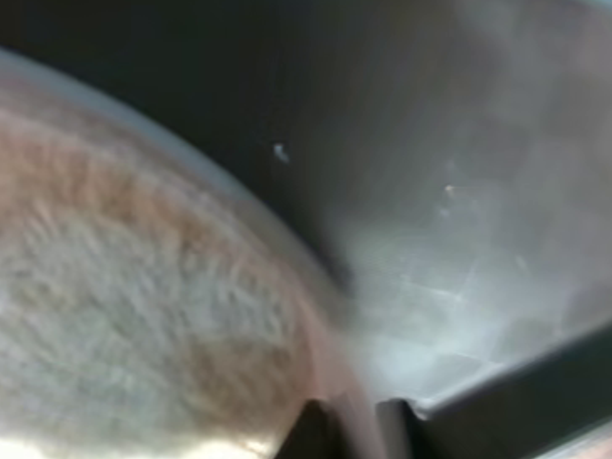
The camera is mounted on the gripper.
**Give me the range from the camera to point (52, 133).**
around 9.5 cm

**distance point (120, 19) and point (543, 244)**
around 8.8 cm

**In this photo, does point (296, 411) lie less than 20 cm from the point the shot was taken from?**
yes

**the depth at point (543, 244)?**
around 10.8 cm

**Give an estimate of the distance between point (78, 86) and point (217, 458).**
around 8.0 cm

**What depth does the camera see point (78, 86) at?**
around 9.2 cm

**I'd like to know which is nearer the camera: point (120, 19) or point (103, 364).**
point (120, 19)

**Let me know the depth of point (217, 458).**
around 12.0 cm

